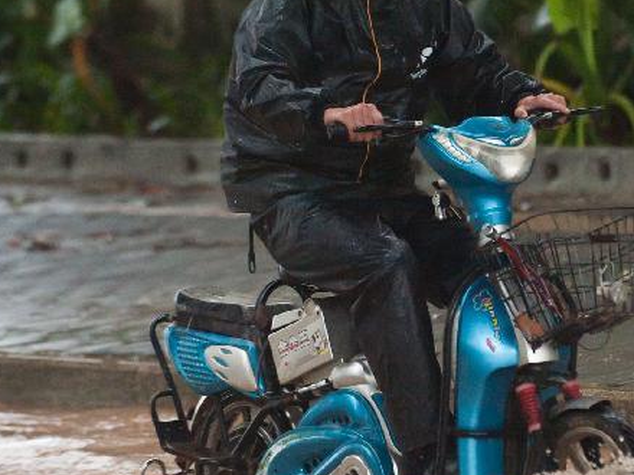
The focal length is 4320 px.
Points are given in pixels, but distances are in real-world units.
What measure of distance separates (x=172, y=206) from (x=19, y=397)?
431 inches

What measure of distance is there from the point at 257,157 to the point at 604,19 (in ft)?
51.2

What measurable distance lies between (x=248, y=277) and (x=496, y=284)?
9.47m

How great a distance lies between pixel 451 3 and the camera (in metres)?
12.1

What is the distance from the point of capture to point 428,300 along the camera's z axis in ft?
38.9

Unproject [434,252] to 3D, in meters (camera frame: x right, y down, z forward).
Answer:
(0.32, 0.04, 11.81)

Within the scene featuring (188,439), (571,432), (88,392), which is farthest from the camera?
(88,392)

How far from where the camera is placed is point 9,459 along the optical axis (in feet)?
48.7

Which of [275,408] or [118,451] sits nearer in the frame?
[275,408]

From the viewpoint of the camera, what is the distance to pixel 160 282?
20.7 m

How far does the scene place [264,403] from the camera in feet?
40.5

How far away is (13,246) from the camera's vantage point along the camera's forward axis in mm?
24037

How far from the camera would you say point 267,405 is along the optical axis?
12320mm

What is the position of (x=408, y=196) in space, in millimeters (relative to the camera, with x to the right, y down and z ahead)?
(255, -114, 12021)

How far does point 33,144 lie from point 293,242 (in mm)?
21772

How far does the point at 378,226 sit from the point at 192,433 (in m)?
1.58

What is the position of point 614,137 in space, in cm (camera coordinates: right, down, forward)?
(194, -65, 2813)

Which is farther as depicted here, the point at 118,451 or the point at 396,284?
the point at 118,451

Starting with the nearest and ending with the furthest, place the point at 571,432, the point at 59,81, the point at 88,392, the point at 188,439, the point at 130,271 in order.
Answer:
the point at 571,432 → the point at 188,439 → the point at 88,392 → the point at 130,271 → the point at 59,81

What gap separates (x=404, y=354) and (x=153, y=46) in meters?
25.8

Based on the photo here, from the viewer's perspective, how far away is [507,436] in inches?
440

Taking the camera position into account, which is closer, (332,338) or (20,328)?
(332,338)

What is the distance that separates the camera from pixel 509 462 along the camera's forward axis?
1119 centimetres
